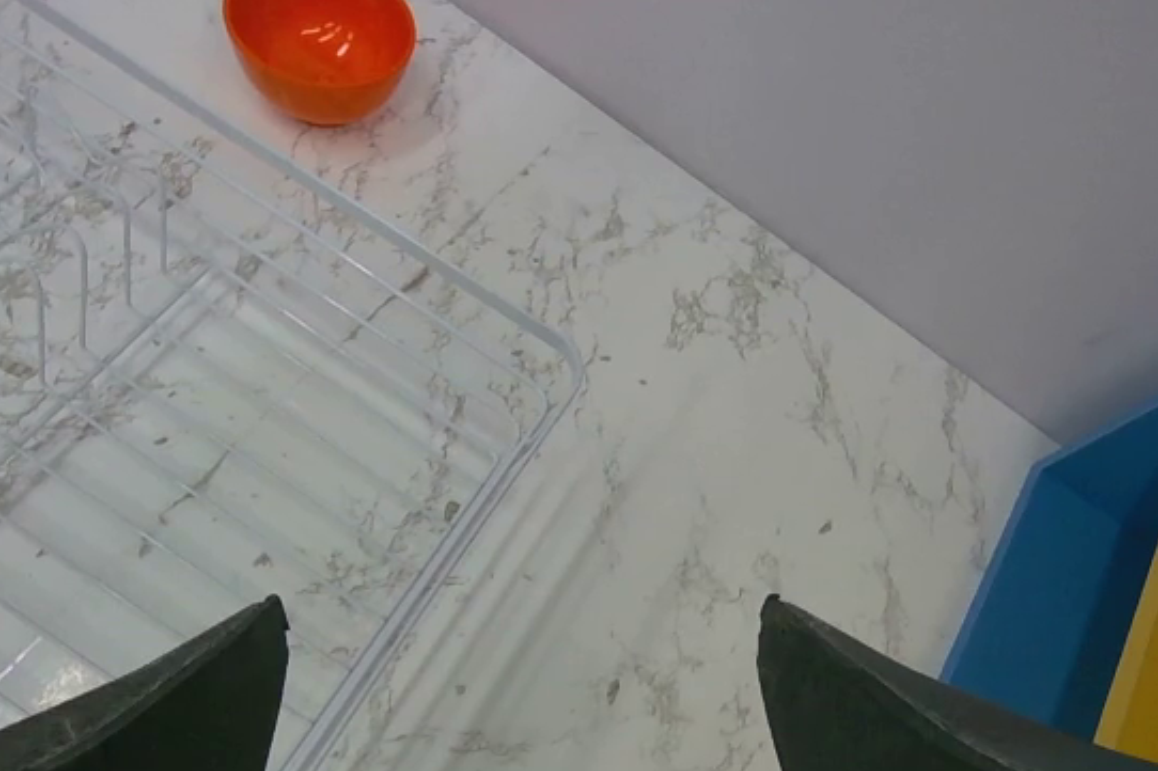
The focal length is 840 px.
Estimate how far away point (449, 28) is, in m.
0.594
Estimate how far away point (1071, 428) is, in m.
0.565
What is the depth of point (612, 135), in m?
0.590
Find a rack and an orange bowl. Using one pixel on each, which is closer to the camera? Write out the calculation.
Rack: pixel (165, 387), depth: about 44.5 cm
Orange bowl: pixel (327, 60), depth: about 52.3 cm
Comparison: 44.5 < 52.3
Closer to the camera: rack
